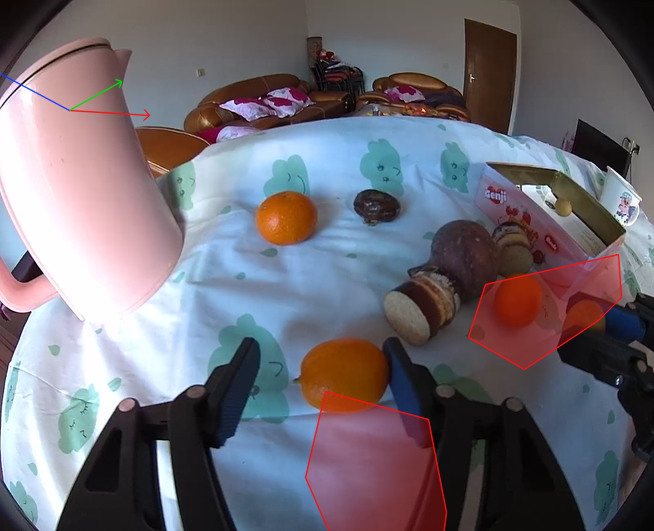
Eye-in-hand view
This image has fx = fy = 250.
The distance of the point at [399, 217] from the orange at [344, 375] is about 6.2 in.
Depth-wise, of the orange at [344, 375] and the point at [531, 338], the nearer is the orange at [344, 375].
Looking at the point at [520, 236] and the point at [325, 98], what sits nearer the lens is the point at [520, 236].
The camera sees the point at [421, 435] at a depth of 2.4 in.
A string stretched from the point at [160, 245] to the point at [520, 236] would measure 11.2 in.
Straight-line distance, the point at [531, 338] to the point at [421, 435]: 4.9 in.
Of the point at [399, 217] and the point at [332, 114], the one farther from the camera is the point at [332, 114].
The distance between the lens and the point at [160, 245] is 7.0 in.
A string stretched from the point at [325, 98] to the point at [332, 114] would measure 20.1 in.
